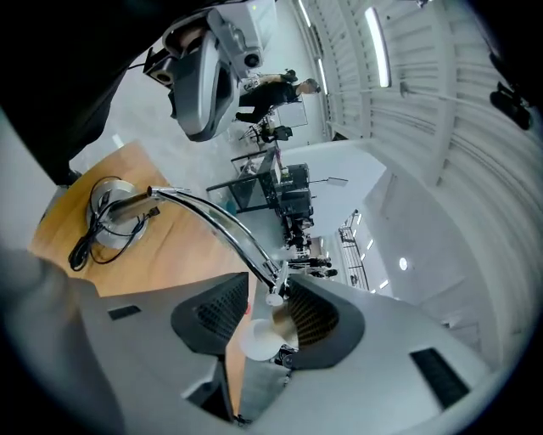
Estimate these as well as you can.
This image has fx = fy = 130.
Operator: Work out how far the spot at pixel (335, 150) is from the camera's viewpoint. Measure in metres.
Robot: Around 2.306m.
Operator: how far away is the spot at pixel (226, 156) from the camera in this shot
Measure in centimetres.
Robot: Roughly 207.9cm from the viewpoint.
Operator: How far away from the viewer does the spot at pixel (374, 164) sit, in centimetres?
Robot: About 229.9cm from the camera.
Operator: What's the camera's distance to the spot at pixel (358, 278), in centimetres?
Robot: About 419.3cm.
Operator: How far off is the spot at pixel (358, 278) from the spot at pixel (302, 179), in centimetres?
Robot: Somewhere around 453.7cm.
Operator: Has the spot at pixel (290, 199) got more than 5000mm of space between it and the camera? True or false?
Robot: false
